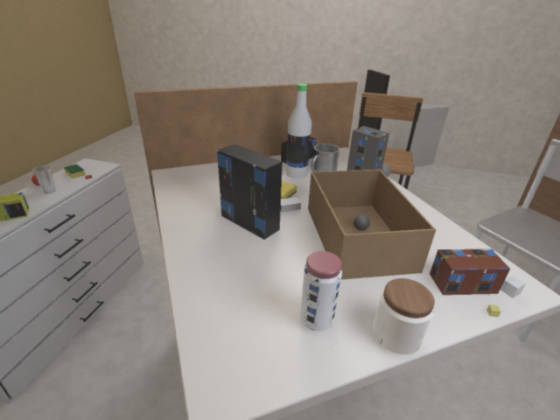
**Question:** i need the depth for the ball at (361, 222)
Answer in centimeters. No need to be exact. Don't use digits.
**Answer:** eighty-nine centimetres

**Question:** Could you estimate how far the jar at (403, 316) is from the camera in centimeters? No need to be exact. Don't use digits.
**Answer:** fifty-five centimetres

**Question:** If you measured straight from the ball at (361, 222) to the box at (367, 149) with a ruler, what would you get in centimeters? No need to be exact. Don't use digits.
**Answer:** thirty-one centimetres

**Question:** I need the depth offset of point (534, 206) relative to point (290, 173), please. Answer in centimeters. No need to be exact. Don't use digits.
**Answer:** one hundred seven centimetres

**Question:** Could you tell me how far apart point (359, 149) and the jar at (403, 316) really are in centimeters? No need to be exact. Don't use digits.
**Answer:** sixty-seven centimetres

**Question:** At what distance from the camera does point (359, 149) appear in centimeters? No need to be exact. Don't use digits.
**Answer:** one hundred eleven centimetres

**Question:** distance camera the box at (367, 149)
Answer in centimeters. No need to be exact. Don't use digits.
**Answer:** one hundred eight centimetres

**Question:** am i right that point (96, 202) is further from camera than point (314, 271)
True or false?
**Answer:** true

